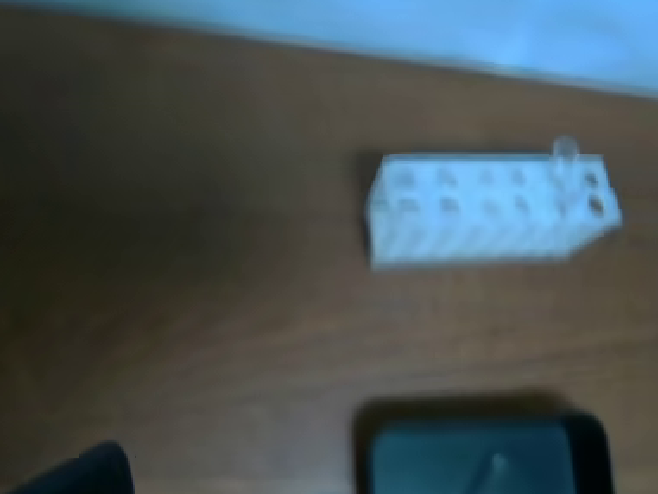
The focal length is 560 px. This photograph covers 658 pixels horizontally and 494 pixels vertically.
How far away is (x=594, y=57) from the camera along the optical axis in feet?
1.705

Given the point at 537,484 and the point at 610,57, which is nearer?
the point at 537,484

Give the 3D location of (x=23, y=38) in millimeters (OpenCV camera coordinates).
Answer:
(-250, -172, 505)

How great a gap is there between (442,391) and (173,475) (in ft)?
0.678

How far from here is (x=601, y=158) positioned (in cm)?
53.3

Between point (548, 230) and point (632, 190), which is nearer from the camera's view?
point (548, 230)

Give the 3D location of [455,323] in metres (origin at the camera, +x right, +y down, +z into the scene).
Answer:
(0.106, 0.064, 0.458)

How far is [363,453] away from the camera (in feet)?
1.356

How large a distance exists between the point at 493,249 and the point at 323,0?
25.5cm

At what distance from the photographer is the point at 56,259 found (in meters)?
0.443

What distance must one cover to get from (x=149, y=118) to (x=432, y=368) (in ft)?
1.027

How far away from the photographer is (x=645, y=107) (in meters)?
0.562

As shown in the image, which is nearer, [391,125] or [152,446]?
[152,446]

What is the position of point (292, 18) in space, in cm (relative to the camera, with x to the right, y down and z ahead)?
(-3.0, -20.1, 51.0)

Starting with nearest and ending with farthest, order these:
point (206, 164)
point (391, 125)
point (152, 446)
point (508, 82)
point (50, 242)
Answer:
1. point (152, 446)
2. point (50, 242)
3. point (206, 164)
4. point (391, 125)
5. point (508, 82)

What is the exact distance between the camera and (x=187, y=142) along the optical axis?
0.489 m

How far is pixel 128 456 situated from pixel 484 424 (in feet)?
0.860

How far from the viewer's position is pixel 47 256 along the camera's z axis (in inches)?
17.45

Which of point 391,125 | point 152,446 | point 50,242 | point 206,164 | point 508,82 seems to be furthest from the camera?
point 508,82

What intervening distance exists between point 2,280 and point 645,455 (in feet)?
1.711

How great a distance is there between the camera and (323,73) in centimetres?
52.8

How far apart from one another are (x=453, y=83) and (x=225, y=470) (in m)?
0.398

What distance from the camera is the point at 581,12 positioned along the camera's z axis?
0.473 metres
